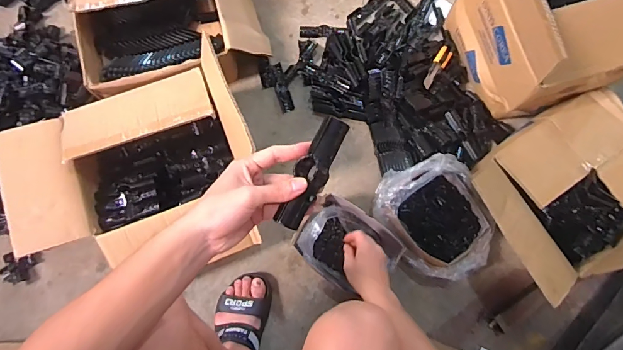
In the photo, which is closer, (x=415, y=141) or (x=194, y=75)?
(x=194, y=75)

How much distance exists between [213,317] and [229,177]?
0.532 meters

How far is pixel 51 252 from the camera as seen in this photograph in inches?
33.70

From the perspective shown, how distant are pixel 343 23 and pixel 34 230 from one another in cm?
83.9

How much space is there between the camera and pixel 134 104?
31.45 inches

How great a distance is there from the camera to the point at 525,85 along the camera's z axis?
750mm

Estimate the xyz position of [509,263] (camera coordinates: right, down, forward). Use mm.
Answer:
(443, 198, 859)

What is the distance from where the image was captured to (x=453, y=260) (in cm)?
81.9

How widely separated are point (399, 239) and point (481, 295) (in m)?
0.253

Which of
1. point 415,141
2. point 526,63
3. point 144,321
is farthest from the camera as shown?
point 415,141

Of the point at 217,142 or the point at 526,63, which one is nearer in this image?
the point at 526,63

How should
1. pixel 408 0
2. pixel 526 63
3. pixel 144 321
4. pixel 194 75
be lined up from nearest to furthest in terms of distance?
1. pixel 144 321
2. pixel 526 63
3. pixel 194 75
4. pixel 408 0

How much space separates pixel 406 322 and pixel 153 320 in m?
0.384

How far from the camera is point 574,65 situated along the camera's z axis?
2.408 ft

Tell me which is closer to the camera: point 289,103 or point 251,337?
point 251,337

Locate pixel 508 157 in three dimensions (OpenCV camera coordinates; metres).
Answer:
(0.410, -0.036, 0.798)

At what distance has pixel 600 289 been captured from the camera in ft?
2.762

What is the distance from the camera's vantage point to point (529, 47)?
2.241 feet

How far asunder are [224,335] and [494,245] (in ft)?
2.071

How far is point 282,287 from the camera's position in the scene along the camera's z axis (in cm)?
86.0

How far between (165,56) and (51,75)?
0.843 feet

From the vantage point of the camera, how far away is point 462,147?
911 millimetres

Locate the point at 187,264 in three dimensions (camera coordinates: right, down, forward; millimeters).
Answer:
(-129, 92, 398)
